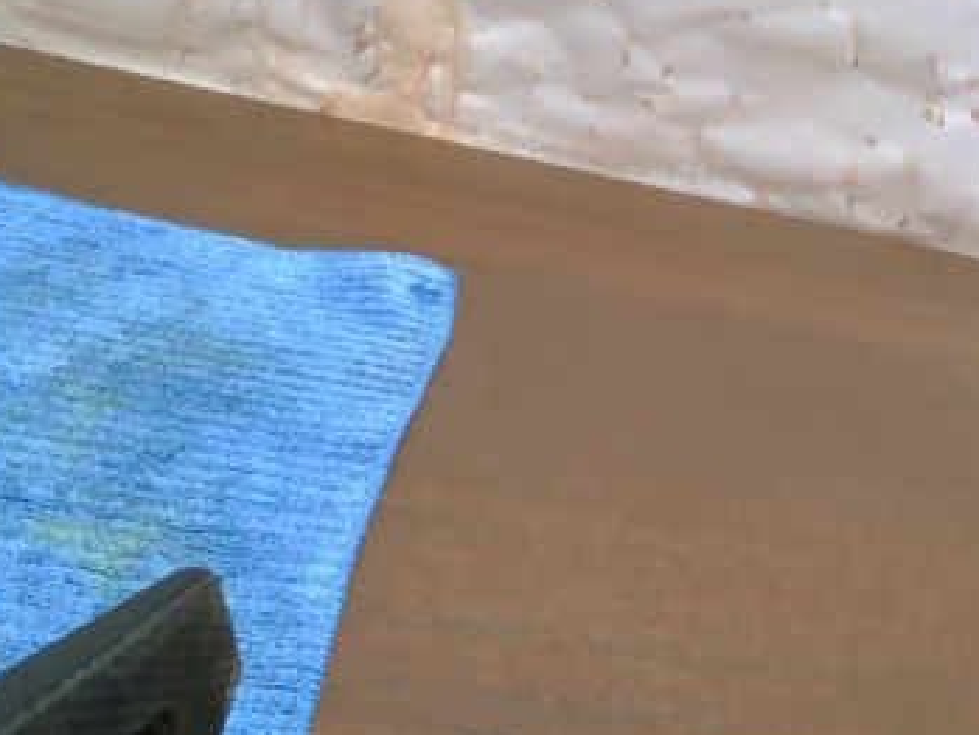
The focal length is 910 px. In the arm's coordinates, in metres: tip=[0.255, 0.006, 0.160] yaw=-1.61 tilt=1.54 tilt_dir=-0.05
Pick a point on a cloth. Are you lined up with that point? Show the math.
Cloth: at (18, 427)
Going straight down, the gripper lands: below the picture
Error right in the picture ≈ -0.183 m
Error up in the picture ≈ 0.167 m
Picture right, in the arm's axes = (cos(yaw), sin(yaw)) = (cos(-1.61), sin(-1.61)) = (-0.039, -0.999)
Picture up, in the arm's axes = (-sin(yaw), cos(yaw)) = (0.999, -0.039)
Move = error right * picture right + error up * picture up = -0.183 * (-0.039, -0.999) + 0.167 * (0.999, -0.039) = (0.174, 0.176) m
New position = tip + move = (0.255, 0.006) + (0.174, 0.176) = (0.429, 0.182) m
Length of the move = sqrt(0.174^2 + 0.176^2) = 0.247 m
Lined up (within 0.02 m)? 0.247 >= 0.02, so no
